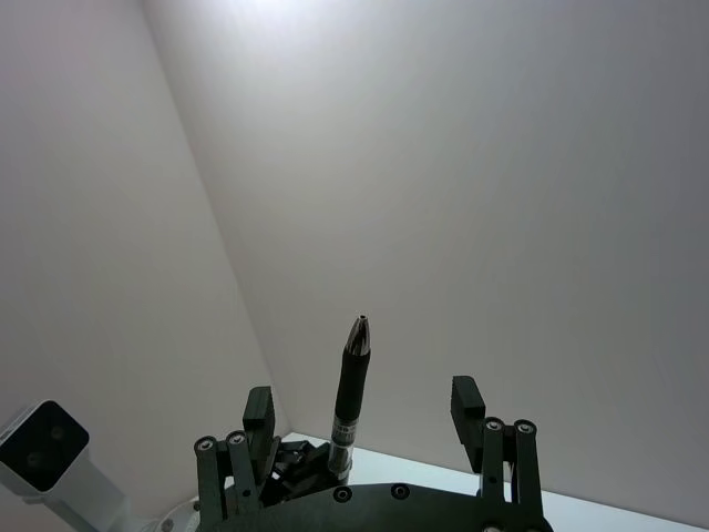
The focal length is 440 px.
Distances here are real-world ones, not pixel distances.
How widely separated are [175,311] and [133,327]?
0.082 meters

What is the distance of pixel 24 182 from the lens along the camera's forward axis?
680mm

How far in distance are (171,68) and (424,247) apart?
2.209 feet

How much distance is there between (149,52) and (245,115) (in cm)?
24.6

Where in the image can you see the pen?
(351,388)

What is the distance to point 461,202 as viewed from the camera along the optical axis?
0.570 m

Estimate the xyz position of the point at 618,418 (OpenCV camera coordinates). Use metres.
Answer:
(0.314, 0.180, 0.510)

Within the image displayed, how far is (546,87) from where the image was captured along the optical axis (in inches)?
17.92

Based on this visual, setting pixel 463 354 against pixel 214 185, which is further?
pixel 214 185

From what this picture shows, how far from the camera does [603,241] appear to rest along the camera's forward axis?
1.525ft

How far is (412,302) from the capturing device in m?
0.681

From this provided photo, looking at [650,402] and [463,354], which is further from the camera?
[463,354]

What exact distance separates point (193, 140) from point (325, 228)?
0.414 m

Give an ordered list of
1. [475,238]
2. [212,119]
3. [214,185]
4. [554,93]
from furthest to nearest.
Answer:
[214,185], [212,119], [475,238], [554,93]

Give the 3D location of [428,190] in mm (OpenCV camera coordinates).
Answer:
(104, -105, 599)

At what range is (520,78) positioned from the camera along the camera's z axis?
47.0cm

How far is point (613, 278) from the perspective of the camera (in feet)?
1.538

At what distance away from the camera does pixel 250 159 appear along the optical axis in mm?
834
